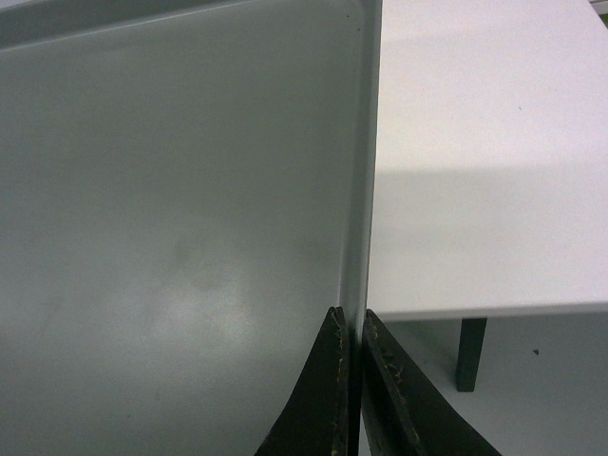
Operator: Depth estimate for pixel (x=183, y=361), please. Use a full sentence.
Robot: The camera is separated from pixel (x=183, y=361) by 0.11m.
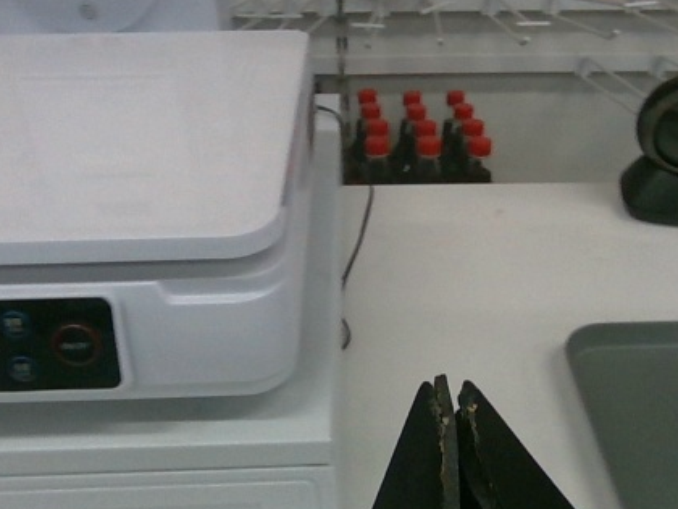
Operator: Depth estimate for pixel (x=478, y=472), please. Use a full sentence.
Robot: The camera is separated from pixel (x=478, y=472) by 0.08m.
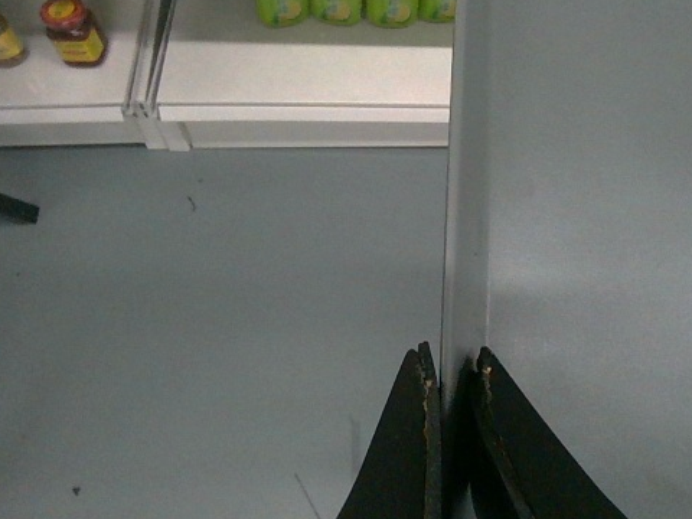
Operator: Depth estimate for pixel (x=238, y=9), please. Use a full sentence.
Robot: The camera is separated from pixel (x=238, y=9) by 1.06m.
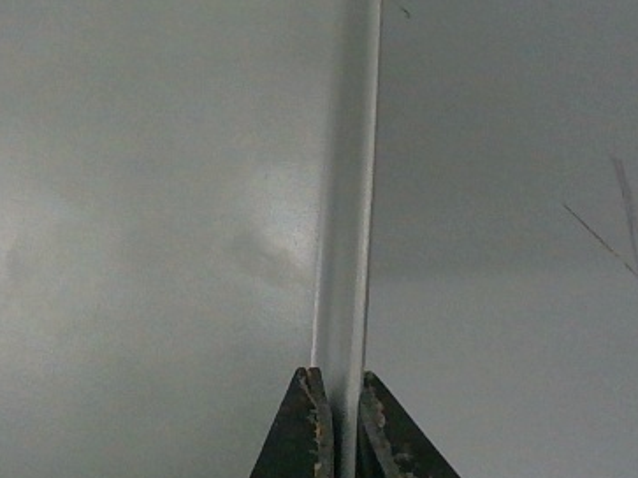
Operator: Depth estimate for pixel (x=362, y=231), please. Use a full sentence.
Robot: The camera is separated from pixel (x=362, y=231) by 0.11m.
